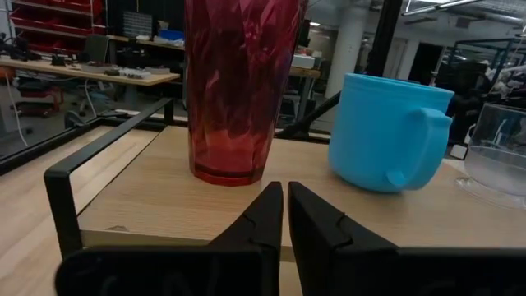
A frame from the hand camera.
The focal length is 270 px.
is the blue mug thinner than 50 millimeters across
(A) Yes (B) No
(B)
distance the tall dark red ribbed tumbler at pixel x=240, y=31 and the dark post at pixel x=376, y=53
(A) 683 millimeters (B) 1050 millimeters (C) 444 millimeters
(A)
For the blue mug and the dark post at pixel x=376, y=53, which is farther from the camera?
(A) the dark post (B) the blue mug
(A)
Which is closest to the camera between the tall dark red ribbed tumbler and the handle?
(A) the handle (B) the tall dark red ribbed tumbler
(B)
